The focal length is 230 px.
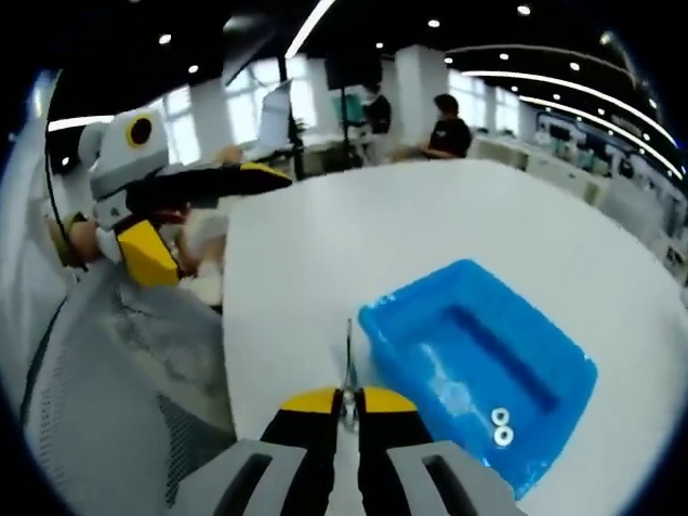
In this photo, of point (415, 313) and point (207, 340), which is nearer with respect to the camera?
point (415, 313)

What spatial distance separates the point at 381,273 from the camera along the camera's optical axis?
0.273 m

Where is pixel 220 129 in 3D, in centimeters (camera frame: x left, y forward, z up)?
(197.5, 287.7, 211.2)

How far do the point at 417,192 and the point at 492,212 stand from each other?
183 millimetres

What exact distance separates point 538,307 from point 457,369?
139mm

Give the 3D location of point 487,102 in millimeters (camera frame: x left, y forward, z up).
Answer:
(-3176, 3521, 3613)

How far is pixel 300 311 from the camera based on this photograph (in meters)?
0.237

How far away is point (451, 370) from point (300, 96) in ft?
13.526

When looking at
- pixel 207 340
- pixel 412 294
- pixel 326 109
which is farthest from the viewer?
pixel 326 109

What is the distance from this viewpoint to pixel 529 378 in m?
0.124

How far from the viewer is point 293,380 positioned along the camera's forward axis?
0.556 feet

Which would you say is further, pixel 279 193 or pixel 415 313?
pixel 279 193

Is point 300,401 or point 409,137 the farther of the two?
point 409,137

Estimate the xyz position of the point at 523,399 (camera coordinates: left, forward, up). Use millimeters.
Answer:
(-143, 113, -109)

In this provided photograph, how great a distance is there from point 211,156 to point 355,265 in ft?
12.802

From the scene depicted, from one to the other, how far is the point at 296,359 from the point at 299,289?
9.5 cm

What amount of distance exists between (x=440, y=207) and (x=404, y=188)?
0.135 m

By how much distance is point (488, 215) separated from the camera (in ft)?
1.255

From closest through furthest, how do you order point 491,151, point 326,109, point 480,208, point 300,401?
point 300,401 → point 480,208 → point 491,151 → point 326,109

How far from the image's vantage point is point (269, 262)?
0.323m

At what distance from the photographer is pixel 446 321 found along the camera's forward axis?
196mm

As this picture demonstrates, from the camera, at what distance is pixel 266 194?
0.636 metres

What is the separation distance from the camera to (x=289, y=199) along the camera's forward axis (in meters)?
0.555
